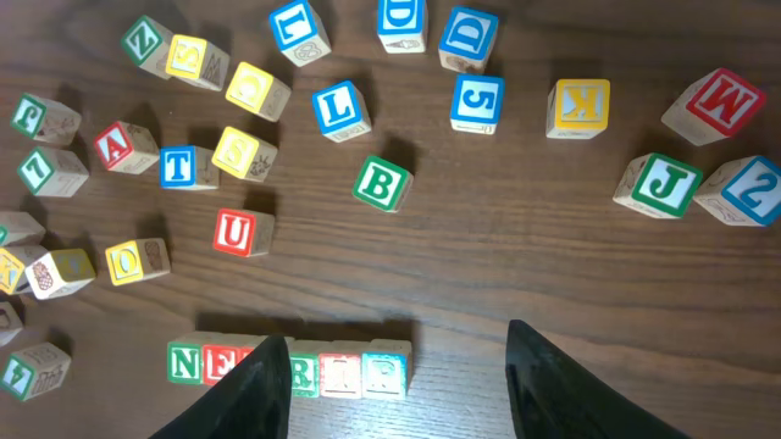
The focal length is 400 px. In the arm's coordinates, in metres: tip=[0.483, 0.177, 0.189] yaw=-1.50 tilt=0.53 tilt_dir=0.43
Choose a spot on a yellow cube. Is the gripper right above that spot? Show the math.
Yellow cube: at (245, 154)
Going straight down, the gripper lands at: (442, 283)
Offset right in the picture ≈ -0.138 m
Offset up in the picture ≈ 0.091 m
Picture right, in the arm's axes = (cos(yaw), sin(yaw)) = (cos(-1.50), sin(-1.50)) = (0.071, -0.997)
Picture up, in the arm's axes = (-sin(yaw), cos(yaw)) = (0.997, 0.071)
Move = offset right · picture right + offset up · picture up = -0.138 · (0.071, -0.997) + 0.091 · (0.997, 0.071) = (0.081, 0.144) m
Goal = tip + move = (0.483, 0.177) + (0.081, 0.144) = (0.564, 0.321) m
Length of the move = √(0.081² + 0.144²) = 0.165 m
Lined up (within 0.02 m)? 0.165 ≥ 0.02, so no
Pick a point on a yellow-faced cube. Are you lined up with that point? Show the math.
Yellow-faced cube: at (259, 92)
Going straight down, the gripper lands at: (442, 283)
Offset right in the picture ≈ -0.127 m
Offset up in the picture ≈ 0.135 m
Picture right, in the arm's axes = (cos(yaw), sin(yaw)) = (cos(-1.50), sin(-1.50)) = (0.071, -0.997)
Picture up, in the arm's axes = (-sin(yaw), cos(yaw)) = (0.997, 0.071)
Move = offset right · picture right + offset up · picture up = -0.127 · (0.071, -0.997) + 0.135 · (0.997, 0.071) = (0.126, 0.136) m
Goal = tip + move = (0.483, 0.177) + (0.126, 0.136) = (0.609, 0.313) m
Length of the move = √(0.126² + 0.136²) = 0.185 m
Lined up (within 0.02 m)? 0.185 ≥ 0.02, so no
